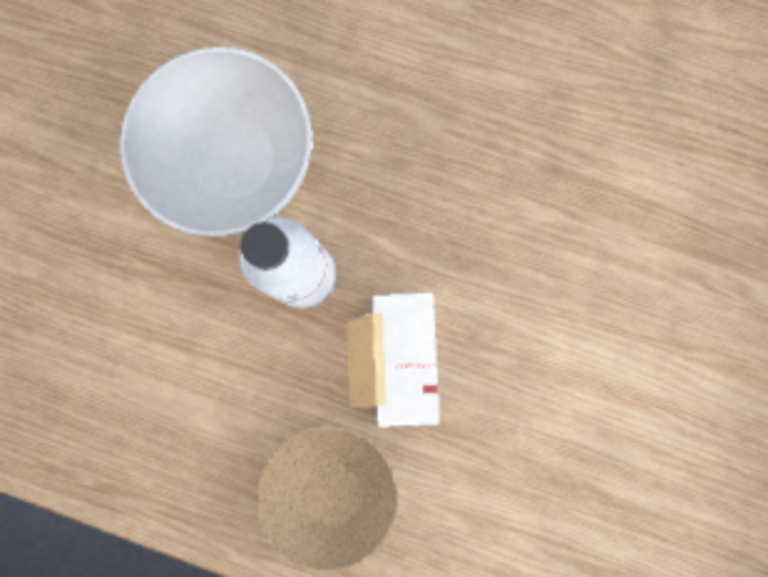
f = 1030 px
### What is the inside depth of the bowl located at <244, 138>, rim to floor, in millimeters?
58

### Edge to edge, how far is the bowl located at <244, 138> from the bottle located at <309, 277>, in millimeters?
14

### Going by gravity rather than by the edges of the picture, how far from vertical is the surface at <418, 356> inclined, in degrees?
90

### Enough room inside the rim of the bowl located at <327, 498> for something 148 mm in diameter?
no

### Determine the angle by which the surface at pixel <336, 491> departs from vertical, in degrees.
90

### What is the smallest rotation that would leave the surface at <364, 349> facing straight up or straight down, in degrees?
68

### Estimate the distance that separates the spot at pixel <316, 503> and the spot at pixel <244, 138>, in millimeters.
299

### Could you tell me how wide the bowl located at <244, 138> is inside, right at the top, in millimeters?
140

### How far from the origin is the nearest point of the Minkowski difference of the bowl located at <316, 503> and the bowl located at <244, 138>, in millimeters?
158

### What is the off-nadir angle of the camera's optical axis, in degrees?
8

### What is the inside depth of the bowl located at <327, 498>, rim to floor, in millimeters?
29

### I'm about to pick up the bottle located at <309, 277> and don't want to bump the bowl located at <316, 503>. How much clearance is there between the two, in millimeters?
93

